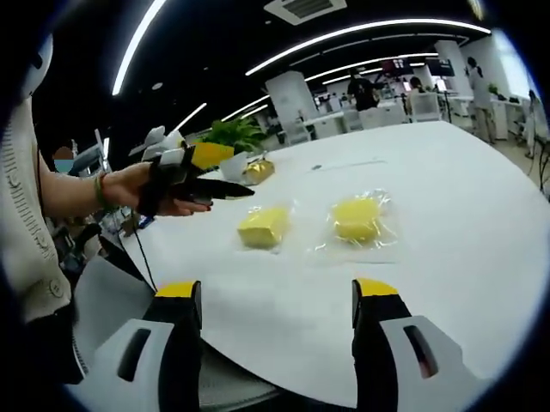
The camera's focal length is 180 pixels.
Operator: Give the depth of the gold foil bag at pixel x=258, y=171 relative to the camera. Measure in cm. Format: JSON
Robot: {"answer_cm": 73.0}
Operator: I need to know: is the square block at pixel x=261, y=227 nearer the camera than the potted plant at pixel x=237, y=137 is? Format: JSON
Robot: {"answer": true}
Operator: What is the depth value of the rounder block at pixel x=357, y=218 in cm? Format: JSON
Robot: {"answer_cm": 24.8}
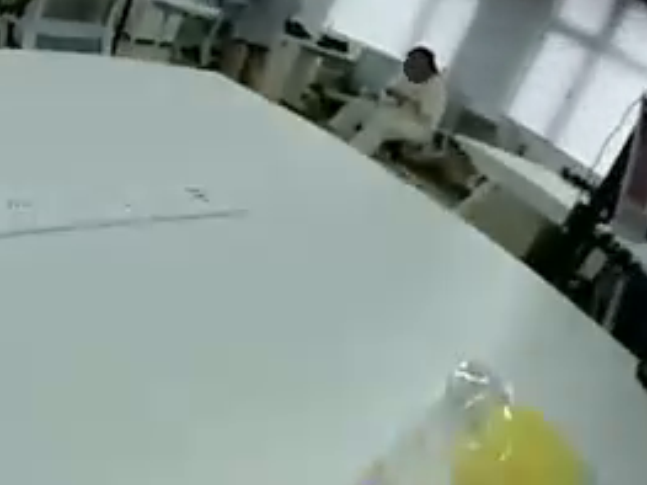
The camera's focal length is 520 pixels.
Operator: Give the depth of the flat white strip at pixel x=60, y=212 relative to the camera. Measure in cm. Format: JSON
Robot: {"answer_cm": 34.9}
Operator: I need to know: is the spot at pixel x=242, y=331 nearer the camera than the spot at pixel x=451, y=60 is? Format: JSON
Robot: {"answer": true}
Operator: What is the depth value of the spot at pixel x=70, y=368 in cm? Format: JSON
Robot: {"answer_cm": 22.7}
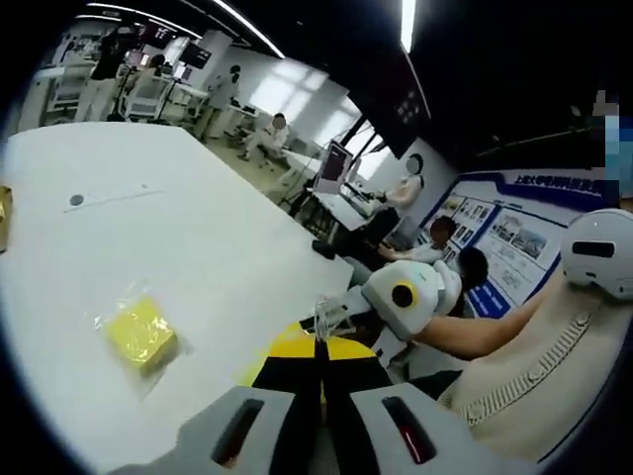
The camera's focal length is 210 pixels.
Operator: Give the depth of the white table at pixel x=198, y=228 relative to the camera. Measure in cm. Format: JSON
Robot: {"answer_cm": 45.0}
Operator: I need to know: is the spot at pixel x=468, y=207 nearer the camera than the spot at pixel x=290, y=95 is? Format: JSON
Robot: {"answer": true}
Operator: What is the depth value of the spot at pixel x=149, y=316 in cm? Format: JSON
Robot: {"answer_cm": 19.4}
